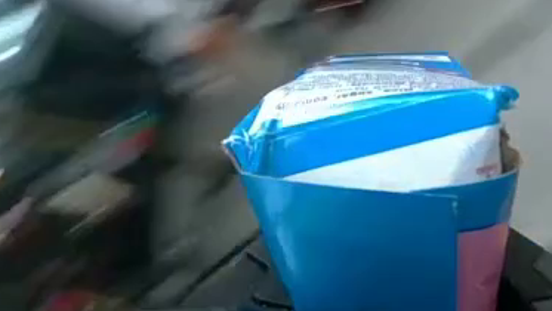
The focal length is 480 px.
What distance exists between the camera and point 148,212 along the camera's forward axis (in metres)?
2.80

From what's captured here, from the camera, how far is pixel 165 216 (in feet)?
9.26

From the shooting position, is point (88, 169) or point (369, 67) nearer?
point (369, 67)

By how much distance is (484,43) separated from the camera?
1.83 metres

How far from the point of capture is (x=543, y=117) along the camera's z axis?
145.7 centimetres

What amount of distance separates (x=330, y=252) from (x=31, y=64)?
8.768ft

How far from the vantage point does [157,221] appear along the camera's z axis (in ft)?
9.27

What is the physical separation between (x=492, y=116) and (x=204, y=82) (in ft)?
8.59

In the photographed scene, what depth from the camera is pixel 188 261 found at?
2.93m

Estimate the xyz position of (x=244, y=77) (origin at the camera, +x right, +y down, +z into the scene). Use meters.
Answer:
(-0.160, -0.423, 2.644)

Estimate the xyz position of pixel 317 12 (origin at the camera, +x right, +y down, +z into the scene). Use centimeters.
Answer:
(23.0, -78.1, 259.6)

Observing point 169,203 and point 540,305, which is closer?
point 540,305

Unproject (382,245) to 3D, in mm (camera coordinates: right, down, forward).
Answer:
(14, 12, 63)

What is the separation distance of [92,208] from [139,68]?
0.80 metres

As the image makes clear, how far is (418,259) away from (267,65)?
8.629 feet

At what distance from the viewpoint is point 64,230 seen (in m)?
2.73

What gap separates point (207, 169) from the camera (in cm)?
278.5

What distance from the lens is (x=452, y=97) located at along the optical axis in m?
0.06

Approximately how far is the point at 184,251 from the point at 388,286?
2.96 meters

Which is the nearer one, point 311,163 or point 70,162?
point 311,163

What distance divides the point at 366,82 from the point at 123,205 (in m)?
2.83
